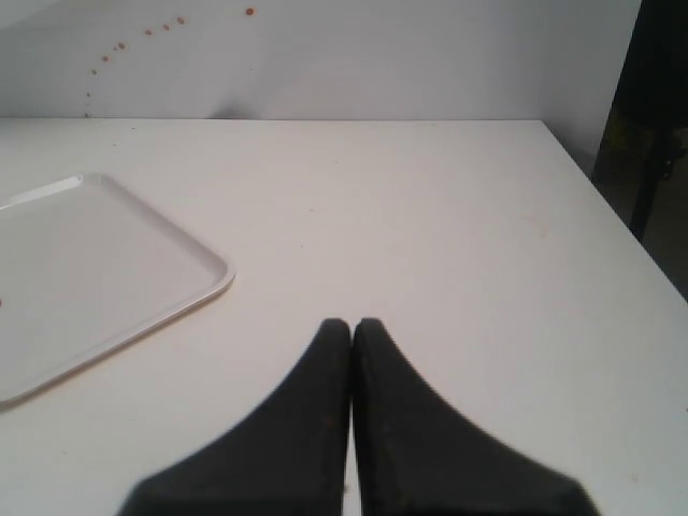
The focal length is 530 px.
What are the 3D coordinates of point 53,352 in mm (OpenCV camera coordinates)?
(-197, 78, 365)

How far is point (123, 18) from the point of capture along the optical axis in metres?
0.653

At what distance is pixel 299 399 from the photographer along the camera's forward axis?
0.266 ft

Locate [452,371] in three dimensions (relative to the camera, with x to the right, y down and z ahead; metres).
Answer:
(0.073, 0.089, 0.353)

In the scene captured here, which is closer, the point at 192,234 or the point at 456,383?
the point at 456,383

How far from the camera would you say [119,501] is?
0.916 feet

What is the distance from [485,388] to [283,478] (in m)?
0.310

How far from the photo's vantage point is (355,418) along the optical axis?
105mm

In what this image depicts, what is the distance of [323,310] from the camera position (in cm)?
40.4

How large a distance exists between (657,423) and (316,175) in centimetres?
39.0

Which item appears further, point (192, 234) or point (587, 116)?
point (587, 116)

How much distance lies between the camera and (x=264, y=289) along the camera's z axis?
42.3 centimetres

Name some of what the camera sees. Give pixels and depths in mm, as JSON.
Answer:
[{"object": "tray", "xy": [98, 270], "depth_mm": 442}]

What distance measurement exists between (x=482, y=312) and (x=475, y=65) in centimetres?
39.1

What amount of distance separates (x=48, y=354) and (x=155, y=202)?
21.0 cm

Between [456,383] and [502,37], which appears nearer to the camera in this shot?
[456,383]

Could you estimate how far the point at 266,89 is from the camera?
0.707 m

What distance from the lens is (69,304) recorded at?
406 mm
